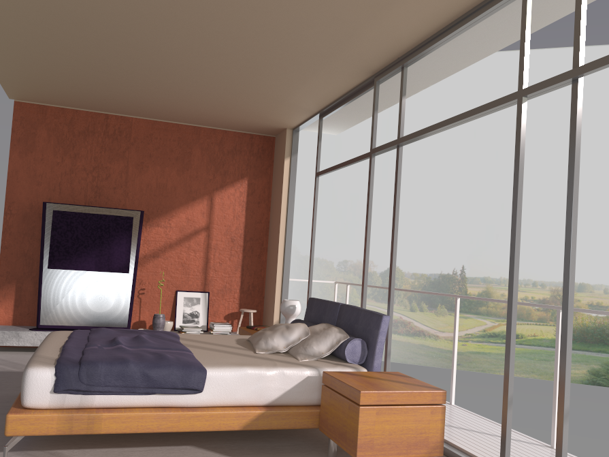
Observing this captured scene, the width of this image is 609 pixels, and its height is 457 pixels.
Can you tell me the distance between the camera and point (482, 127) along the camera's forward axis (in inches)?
946

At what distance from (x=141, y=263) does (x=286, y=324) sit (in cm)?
395

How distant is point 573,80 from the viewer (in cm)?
334

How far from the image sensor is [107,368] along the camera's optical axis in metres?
3.65

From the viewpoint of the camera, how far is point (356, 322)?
186 inches

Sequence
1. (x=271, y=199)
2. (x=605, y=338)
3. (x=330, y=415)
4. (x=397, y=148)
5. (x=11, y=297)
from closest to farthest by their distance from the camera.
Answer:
(x=330, y=415)
(x=397, y=148)
(x=11, y=297)
(x=271, y=199)
(x=605, y=338)

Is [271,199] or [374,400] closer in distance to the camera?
[374,400]

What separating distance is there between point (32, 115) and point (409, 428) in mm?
6609

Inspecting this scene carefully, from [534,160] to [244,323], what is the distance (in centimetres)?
1793

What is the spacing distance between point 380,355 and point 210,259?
15.3ft

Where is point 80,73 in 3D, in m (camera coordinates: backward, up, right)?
(-6.51, 1.66, -2.39)

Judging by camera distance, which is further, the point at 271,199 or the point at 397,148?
the point at 271,199

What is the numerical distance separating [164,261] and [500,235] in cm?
1784

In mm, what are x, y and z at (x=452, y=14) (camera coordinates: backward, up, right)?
(-4428, 1564, 1087)

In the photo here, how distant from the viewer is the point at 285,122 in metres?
8.05

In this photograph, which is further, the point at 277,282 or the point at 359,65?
the point at 277,282

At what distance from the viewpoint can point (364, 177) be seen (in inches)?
1008

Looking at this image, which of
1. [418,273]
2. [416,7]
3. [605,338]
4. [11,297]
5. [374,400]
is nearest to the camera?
[374,400]

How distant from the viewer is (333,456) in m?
3.89

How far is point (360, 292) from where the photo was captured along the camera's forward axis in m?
25.2

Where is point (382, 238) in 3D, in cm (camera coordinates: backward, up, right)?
(-2510, -40, 324)

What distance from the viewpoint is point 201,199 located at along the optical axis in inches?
337

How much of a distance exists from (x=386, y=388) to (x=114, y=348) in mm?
1892
